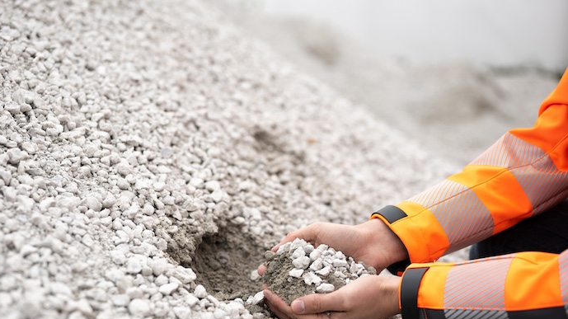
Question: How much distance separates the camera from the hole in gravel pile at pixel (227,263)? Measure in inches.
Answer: 39.9

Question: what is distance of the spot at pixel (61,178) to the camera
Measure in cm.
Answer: 92.3

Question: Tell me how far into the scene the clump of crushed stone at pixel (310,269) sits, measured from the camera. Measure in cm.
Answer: 90.7

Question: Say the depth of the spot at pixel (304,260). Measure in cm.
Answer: 91.4

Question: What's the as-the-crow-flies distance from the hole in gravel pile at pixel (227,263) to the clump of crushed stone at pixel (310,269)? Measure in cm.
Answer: 14.8

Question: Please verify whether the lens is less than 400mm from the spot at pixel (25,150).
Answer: No.

